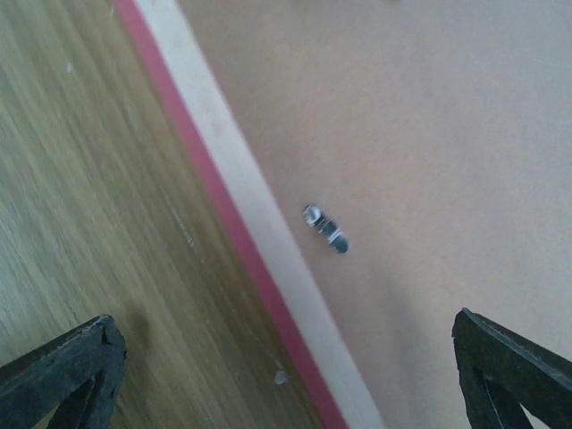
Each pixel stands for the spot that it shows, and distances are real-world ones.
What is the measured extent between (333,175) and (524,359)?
0.351 ft

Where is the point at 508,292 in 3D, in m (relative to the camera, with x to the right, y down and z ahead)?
(0.132, 0.046, 0.206)

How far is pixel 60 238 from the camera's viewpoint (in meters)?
0.11

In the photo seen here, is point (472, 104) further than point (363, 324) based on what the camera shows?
Yes

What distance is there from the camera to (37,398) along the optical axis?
68 mm

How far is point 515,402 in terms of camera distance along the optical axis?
0.252ft

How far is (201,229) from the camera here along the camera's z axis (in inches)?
5.05

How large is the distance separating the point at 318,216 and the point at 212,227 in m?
0.04

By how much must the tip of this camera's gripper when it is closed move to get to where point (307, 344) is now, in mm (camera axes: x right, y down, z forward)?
(8, 18, 42)

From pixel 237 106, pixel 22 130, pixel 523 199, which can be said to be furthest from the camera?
pixel 523 199

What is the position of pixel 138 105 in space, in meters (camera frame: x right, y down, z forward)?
(-0.054, -0.040, 0.126)

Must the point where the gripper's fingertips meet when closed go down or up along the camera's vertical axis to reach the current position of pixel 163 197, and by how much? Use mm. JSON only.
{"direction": "up", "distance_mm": 40}

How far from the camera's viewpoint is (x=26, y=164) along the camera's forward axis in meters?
0.11

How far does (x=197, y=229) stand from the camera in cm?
12.7

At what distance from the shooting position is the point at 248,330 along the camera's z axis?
0.13 metres

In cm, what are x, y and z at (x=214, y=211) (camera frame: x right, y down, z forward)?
(-2.7, -0.2, 13.1)

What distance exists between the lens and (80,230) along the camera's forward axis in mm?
111

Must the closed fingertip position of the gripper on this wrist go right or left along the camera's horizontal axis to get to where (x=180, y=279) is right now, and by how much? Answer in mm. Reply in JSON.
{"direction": "left", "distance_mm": 38}

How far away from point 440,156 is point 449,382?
120 millimetres

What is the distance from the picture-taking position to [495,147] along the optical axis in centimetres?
22.7

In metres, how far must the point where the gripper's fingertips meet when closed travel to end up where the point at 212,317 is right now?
0.04

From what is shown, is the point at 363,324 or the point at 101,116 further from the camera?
the point at 363,324

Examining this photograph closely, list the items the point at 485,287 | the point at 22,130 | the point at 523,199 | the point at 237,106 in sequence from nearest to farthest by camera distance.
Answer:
1. the point at 22,130
2. the point at 237,106
3. the point at 485,287
4. the point at 523,199

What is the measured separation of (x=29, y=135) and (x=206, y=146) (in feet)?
0.18

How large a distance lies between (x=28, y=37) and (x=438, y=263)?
0.647 ft

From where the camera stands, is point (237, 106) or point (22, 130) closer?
point (22, 130)

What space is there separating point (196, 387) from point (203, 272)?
39 mm
